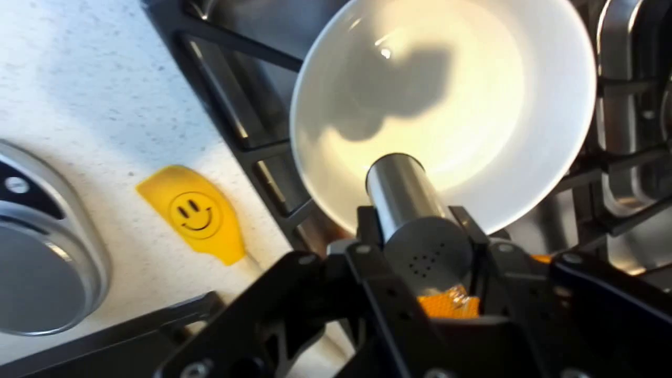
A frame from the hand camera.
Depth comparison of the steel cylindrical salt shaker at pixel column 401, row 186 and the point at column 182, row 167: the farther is the point at column 182, row 167.
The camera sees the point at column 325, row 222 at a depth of 15.8 in.
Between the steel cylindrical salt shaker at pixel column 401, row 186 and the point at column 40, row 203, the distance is 13.1 in.
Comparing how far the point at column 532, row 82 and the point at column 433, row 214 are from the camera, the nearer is the point at column 433, row 214.
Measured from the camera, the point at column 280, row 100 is 12.9 in away.
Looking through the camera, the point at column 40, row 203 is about 13.2 in away.
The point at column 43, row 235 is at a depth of 13.2 in.
